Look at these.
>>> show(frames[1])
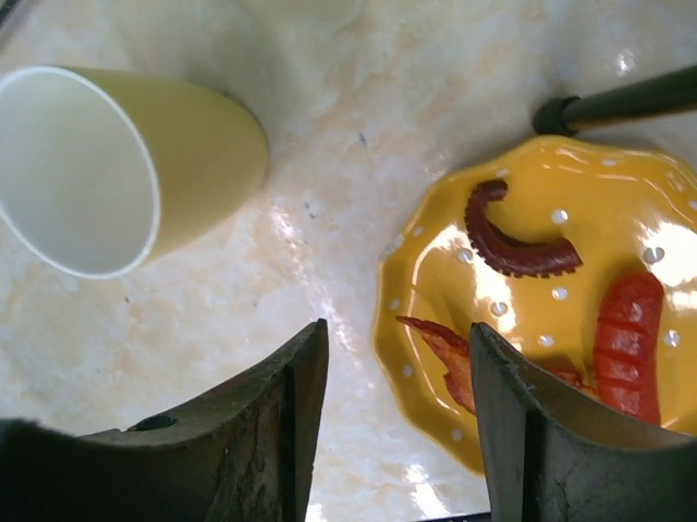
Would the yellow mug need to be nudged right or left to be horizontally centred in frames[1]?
Right.

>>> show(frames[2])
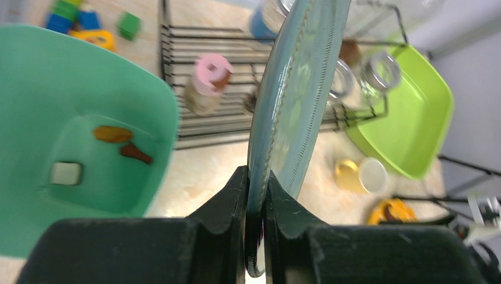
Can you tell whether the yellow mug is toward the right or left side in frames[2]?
Right.

